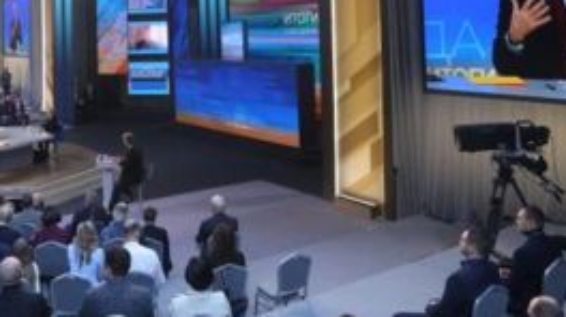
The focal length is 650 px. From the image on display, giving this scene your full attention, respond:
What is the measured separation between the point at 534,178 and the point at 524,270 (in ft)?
11.8

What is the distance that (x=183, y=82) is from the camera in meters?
19.0

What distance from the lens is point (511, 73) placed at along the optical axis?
332 inches

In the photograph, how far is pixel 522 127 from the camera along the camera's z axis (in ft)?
24.3

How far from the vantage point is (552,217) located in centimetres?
878

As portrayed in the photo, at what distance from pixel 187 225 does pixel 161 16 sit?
12012mm

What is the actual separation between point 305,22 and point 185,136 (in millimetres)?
5085

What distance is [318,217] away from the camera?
10.6m

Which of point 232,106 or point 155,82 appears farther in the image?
point 155,82

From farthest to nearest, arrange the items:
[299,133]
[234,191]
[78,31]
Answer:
[78,31], [299,133], [234,191]

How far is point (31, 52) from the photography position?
22.1 m

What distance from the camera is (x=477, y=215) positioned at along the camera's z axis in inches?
348

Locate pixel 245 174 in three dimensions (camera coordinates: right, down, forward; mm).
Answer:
(-859, 309, 14174)

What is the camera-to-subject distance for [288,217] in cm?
1070

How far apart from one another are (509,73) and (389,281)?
318cm

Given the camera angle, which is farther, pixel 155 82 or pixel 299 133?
pixel 155 82

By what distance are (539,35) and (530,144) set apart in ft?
4.81

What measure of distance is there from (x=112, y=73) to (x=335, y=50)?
41.6ft

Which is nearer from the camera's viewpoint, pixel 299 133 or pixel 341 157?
pixel 341 157

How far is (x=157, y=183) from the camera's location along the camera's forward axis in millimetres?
13272

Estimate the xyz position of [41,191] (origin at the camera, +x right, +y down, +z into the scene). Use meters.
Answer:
(-4.88, 0.67, 12.76)

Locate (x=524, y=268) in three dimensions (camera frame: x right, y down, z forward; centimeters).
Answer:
(184, 82, 549)

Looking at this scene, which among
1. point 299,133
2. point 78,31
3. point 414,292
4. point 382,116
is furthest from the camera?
point 78,31
